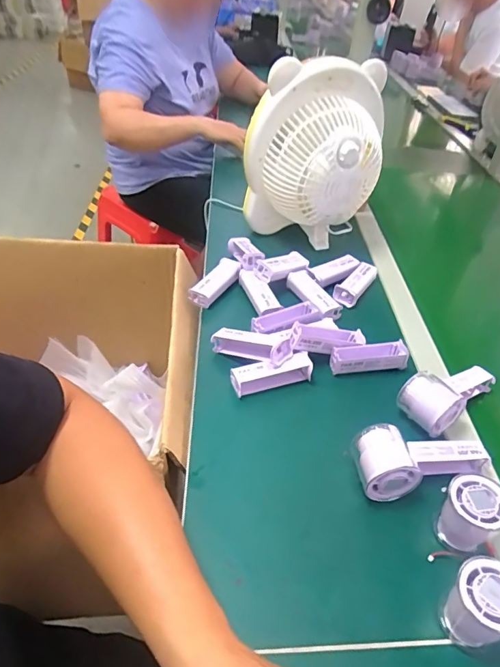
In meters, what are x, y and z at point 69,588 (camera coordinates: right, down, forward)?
(-0.195, 0.277, 0.497)

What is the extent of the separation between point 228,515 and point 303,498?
0.264ft

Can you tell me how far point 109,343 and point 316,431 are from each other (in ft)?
1.542

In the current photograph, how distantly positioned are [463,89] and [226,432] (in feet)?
6.791

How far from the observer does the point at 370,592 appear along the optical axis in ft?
1.300

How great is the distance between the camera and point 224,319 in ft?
2.256

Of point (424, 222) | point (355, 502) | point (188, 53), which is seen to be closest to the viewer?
point (355, 502)

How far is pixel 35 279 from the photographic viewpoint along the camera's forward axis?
0.791 metres

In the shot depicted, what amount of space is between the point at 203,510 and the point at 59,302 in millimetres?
498

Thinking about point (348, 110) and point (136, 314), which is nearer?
point (348, 110)

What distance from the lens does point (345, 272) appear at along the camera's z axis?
0.764 metres

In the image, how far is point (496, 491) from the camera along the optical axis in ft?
1.354

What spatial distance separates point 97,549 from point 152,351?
57.3 centimetres

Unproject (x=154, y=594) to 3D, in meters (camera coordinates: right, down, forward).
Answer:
(-0.063, 0.174, 0.301)

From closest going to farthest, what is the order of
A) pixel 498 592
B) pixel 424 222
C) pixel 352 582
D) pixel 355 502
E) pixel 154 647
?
pixel 154 647 → pixel 498 592 → pixel 352 582 → pixel 355 502 → pixel 424 222

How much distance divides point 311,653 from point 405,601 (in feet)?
0.315

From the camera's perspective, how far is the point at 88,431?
379mm

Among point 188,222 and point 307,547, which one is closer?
point 307,547

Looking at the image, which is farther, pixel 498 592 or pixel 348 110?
pixel 348 110

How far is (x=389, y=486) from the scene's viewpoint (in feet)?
1.452

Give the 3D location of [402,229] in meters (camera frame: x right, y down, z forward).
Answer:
(0.540, -0.366, 1.620)

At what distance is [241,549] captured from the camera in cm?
43.3

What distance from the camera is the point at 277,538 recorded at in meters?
0.444
